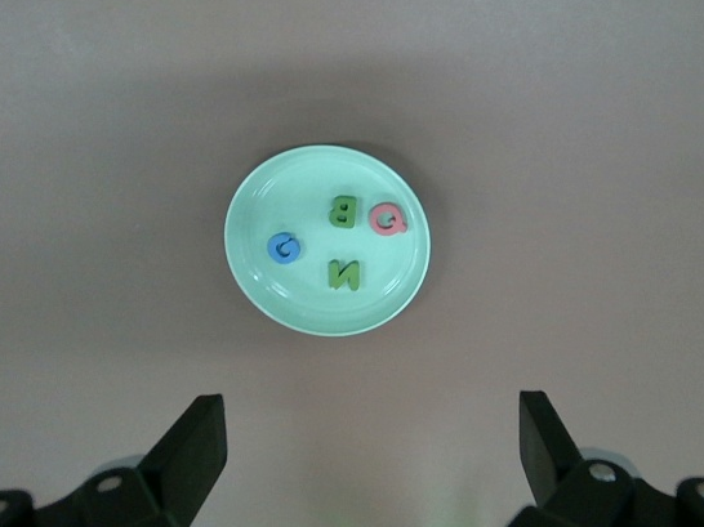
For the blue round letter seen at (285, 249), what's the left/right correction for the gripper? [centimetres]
10.6 cm to the left.
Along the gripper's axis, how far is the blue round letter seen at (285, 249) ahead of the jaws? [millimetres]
Roughly 338 mm.
